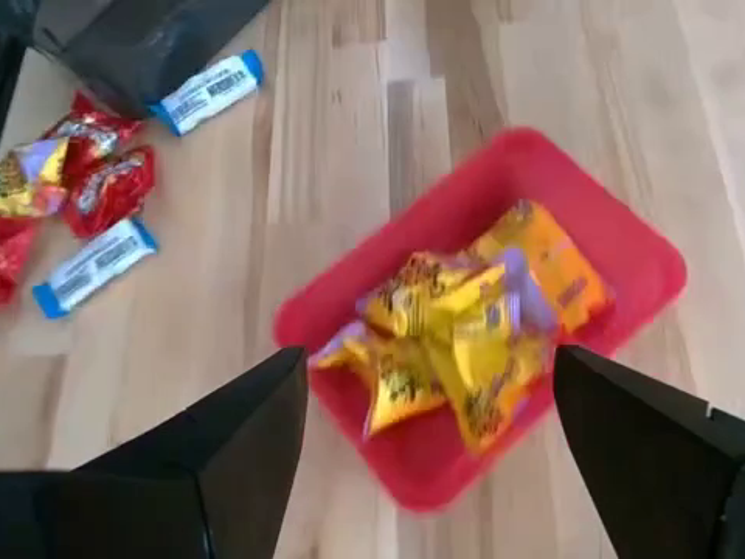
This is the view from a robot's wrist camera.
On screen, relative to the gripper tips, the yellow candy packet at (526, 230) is higher.
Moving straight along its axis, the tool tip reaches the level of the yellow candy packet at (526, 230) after 0.209 m.
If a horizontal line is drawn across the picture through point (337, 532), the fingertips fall above it.
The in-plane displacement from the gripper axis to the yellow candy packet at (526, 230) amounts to 0.075 m to the right and 0.026 m down.
